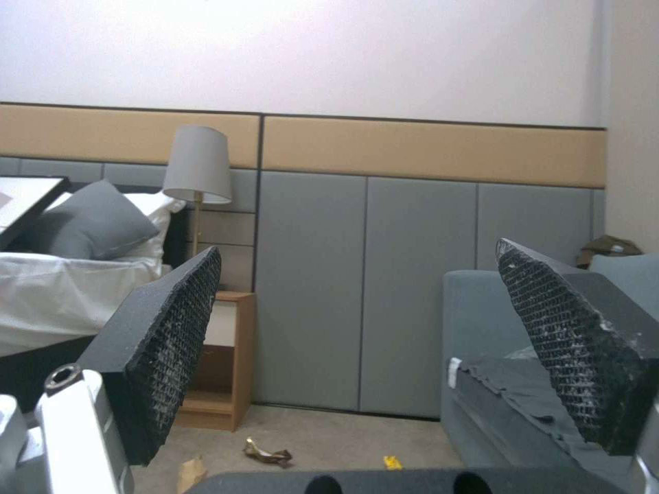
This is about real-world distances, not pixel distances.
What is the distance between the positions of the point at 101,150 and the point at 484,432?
202.1 cm

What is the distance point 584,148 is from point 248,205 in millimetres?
1635

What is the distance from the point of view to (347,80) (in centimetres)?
172.4

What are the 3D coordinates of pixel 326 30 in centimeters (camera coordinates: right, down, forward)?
(-2.4, -85.8, 174.9)

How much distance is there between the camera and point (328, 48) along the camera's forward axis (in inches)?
68.62

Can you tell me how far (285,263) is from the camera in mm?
1675

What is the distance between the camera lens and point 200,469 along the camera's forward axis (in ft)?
3.373

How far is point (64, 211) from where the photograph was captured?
1311 mm

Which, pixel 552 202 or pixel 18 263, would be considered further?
pixel 552 202

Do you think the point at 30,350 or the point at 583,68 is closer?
the point at 30,350

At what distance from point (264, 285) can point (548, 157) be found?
1444 mm

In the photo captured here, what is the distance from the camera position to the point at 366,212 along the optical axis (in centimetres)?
164.9

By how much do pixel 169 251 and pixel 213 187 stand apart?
1.299 feet

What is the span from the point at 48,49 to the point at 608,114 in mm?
2893

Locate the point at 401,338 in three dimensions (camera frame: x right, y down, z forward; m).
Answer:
(0.340, 0.322, 1.606)

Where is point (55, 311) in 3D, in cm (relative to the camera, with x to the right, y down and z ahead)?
(-83.7, 14.3, 101.4)

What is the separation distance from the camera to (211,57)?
179.4cm

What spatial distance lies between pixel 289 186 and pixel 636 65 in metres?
1.538

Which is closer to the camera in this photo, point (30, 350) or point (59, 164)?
point (30, 350)

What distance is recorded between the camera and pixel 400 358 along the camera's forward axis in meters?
1.604

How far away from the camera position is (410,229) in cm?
162.3
